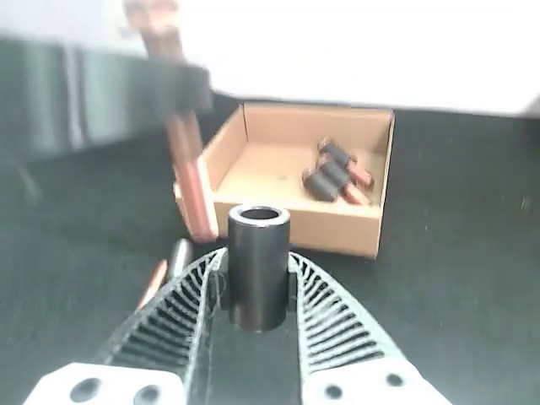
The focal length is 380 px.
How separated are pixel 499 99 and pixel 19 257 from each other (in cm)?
50.0

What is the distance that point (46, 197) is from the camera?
381 mm

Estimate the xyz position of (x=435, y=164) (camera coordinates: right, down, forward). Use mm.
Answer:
(163, -32, 369)

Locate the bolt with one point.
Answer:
(191, 172)

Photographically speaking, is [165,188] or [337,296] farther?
[165,188]

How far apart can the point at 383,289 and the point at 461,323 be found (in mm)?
50

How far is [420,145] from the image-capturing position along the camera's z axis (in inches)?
15.64

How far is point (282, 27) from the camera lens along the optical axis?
0.460 meters

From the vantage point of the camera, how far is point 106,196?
1.216 ft

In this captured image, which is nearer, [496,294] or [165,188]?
[496,294]

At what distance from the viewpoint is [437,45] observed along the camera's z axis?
0.415 metres

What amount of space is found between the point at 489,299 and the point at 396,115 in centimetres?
26.3

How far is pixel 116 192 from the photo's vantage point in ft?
1.229

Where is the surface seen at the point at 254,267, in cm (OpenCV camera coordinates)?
(-0.4, 2.1, 11.5)

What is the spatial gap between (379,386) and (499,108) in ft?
1.481

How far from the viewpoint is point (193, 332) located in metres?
0.095

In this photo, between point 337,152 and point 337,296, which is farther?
point 337,152

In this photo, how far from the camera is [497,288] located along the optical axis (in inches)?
9.95
